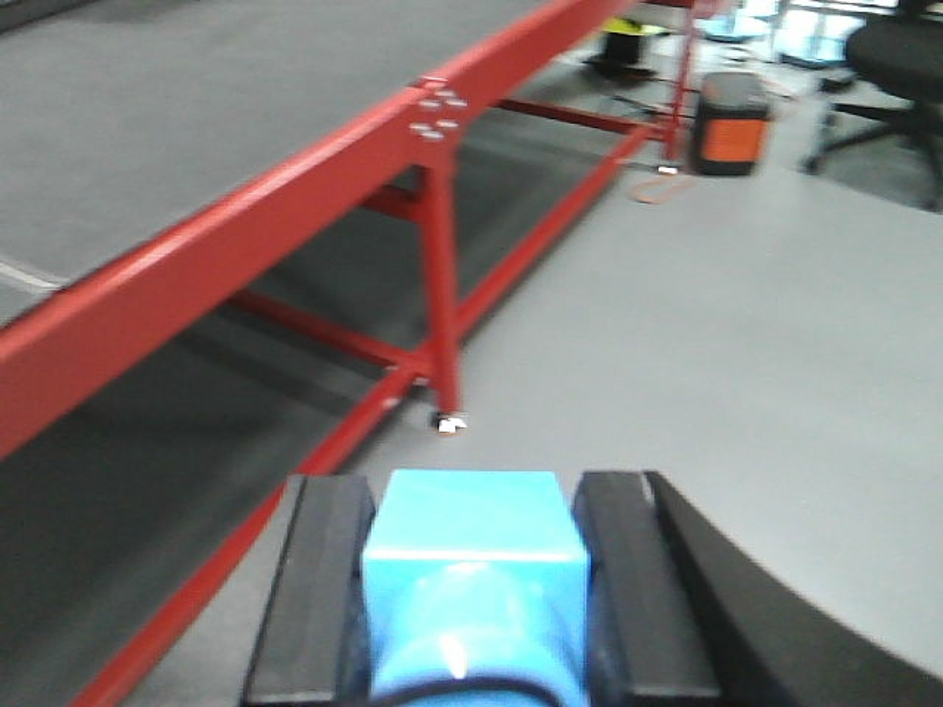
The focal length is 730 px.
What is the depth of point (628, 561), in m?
0.10
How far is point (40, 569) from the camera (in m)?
1.41
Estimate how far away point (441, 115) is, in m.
1.10
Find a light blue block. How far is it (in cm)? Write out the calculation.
Position in the image: (476, 560)
Edges: (364, 586), (586, 589)
Span in the image = √((586 - 364)² + (589 - 586)²) = 222 px
True span ≈ 3.1 cm
Distance = focal length × true span / span in the image = 730 × 3.1 / 222 = 10.2 cm
